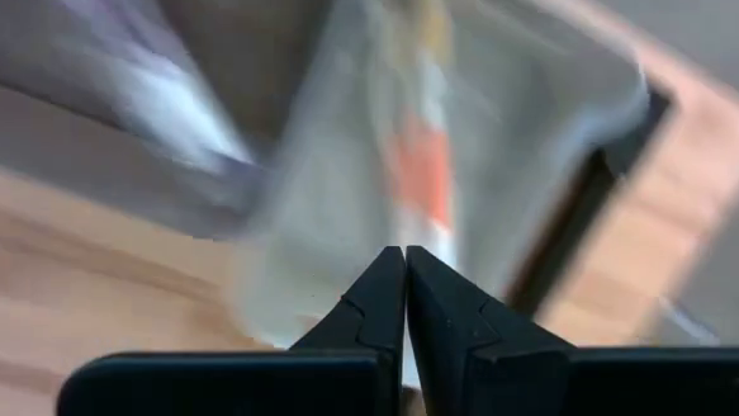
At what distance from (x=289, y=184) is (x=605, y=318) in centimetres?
27.2

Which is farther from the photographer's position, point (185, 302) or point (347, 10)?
point (185, 302)

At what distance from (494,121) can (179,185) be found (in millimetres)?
196

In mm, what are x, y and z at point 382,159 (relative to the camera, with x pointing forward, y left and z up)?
(257, -8, 31)

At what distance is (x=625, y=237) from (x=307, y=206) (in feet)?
0.78

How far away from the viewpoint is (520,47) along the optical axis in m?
0.23

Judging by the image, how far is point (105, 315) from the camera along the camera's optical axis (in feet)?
0.89

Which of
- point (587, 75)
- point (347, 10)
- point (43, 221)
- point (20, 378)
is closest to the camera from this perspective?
point (587, 75)

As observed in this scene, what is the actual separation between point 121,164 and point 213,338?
0.13 meters

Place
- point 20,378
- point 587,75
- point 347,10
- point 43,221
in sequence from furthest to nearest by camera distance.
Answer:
point 20,378 > point 43,221 > point 347,10 > point 587,75

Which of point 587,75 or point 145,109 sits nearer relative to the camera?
point 587,75

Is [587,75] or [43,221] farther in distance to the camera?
[43,221]

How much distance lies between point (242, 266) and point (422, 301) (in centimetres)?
20.9

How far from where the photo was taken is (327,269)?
279 mm

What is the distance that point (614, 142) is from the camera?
257 millimetres

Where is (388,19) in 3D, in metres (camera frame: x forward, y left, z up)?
(0.229, -0.011, 0.106)

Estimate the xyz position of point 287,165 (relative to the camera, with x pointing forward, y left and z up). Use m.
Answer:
(0.253, 0.050, 0.026)

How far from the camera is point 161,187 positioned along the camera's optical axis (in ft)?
0.82

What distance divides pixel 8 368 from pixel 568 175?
369mm

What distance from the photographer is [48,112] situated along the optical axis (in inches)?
8.95

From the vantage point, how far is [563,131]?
0.738ft

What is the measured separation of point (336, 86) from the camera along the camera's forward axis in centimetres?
24.1

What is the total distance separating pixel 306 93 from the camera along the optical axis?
0.789 ft
